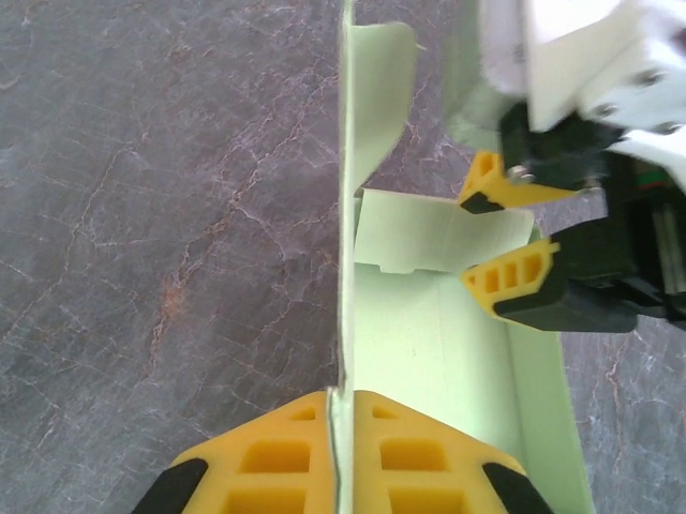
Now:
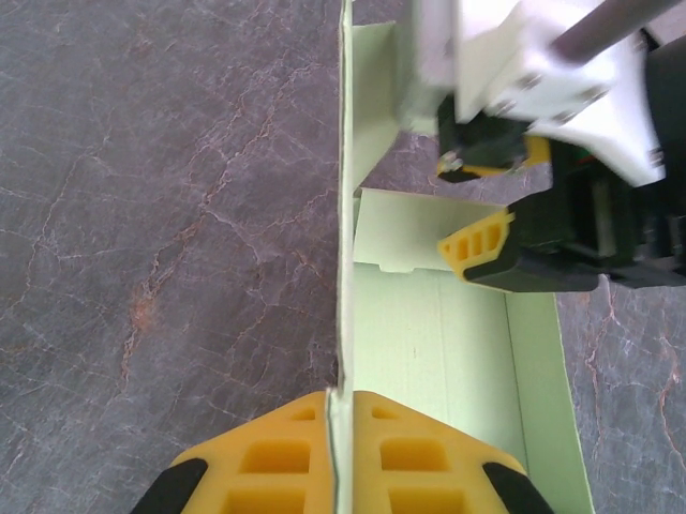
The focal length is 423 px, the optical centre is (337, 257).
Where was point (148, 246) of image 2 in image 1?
[179, 238]
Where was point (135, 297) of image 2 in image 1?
[165, 285]
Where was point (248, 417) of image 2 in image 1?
[265, 409]
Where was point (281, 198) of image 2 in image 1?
[308, 199]
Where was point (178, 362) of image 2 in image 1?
[203, 351]
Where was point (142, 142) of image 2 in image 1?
[177, 140]
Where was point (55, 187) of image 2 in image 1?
[95, 178]
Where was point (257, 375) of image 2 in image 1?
[279, 368]
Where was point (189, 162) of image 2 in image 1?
[221, 160]
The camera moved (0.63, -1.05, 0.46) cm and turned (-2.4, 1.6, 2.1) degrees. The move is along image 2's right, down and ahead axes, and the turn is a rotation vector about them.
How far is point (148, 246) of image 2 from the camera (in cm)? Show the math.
Match in image 1: (179, 238)
Lens distortion: small
Corrected for the turn = (179, 238) rotated by (2.4, -1.6, -2.1) degrees = (164, 226)
Shift in y = 226 - 246 = -20 px
Pixels from centre = 226 - 257 = -31 px
Depth = (focal length × move down - pixels from centre × move ahead) / shift = (423 × (-1.05) - (-31) × 0.46) / (-20) = (-444.15 - (-14.26)) / (-20) = -429.89 / (-20) = 21.5 cm
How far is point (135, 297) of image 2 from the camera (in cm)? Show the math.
Match in image 1: (165, 285)
Lens distortion: small
Corrected for the turn = (165, 285) rotated by (2.4, -1.6, -2.1) degrees = (152, 274)
Shift in y = 274 - 297 = -23 px
Pixels from centre = 274 - 257 = 17 px
Depth = (focal length × move down - pixels from centre × move ahead) / shift = (423 × (-1.05) - 17 × 0.46) / (-23) = (-444.15 - 7.82) / (-23) = -451.97 / (-23) = 19.7 cm
